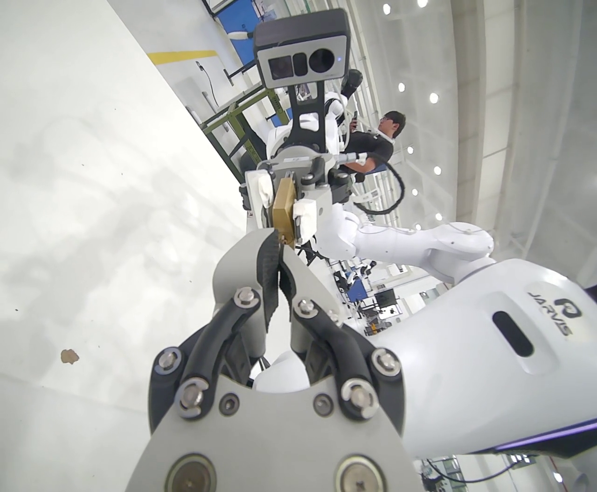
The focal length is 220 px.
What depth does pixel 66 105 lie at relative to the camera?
0.24 meters

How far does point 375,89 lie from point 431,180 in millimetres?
2389

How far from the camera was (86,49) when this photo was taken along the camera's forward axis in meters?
0.29

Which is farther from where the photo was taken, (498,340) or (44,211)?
(498,340)

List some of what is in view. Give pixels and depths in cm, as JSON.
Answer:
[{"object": "brass lock", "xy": [282, 210], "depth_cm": 12.1}]

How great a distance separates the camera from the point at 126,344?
0.22m

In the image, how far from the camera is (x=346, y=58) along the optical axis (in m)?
0.15

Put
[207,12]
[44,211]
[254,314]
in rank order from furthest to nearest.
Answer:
[207,12] > [44,211] > [254,314]

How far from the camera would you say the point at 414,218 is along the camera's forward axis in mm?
5523

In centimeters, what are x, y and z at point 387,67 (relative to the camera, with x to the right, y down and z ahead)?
(218.6, -376.4, 440.6)

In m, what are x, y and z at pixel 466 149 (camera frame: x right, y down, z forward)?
(3.439, -1.847, 3.953)

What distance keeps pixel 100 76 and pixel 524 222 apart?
19.010 feet

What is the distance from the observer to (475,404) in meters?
0.28

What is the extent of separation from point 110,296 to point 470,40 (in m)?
5.08

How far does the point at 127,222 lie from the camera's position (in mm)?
272

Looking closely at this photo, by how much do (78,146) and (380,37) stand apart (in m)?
6.01

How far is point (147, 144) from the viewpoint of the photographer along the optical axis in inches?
14.01

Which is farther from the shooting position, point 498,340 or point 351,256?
point 351,256
